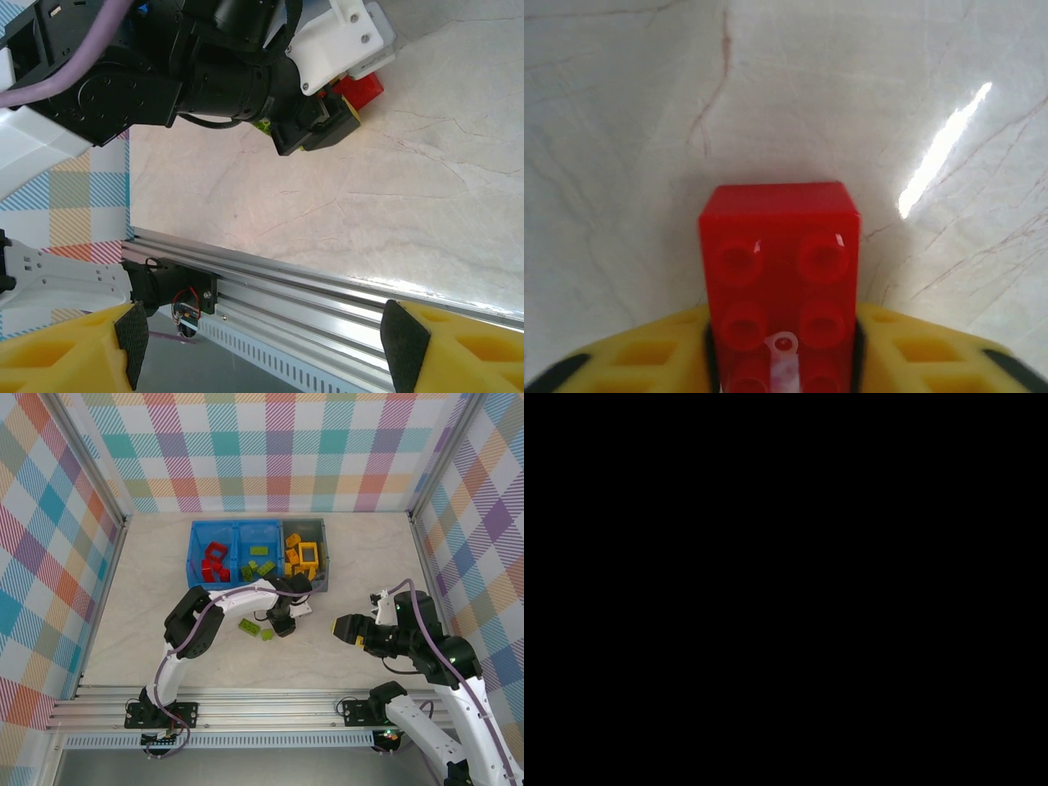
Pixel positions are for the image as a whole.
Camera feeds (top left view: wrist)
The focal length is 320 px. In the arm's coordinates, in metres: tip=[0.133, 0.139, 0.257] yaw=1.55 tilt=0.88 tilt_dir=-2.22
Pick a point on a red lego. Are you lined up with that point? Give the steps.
Red lego: at (362, 86)
Spot straight below the gripper: (471, 238)
Error right in the picture ≈ -0.085 m
Error up in the picture ≈ 0.147 m
Picture right, in the arm's axes = (cos(yaw), sin(yaw)) = (cos(1.55), sin(1.55)) = (0.021, 1.000)
Picture up, in the arm's axes = (-sin(yaw), cos(yaw)) = (-1.000, 0.021)
Move = error right · picture right + error up · picture up = -0.085 · (0.021, 1.000) + 0.147 · (-1.000, 0.021) = (-0.149, -0.082) m
New position = tip + move = (0.133, 0.139) + (-0.149, -0.082) = (-0.016, 0.057) m
Distance to move = √((-0.149)² + (-0.082)²) = 0.170 m
Lined up (within 0.02 m)? 0.170 ≥ 0.02, so no
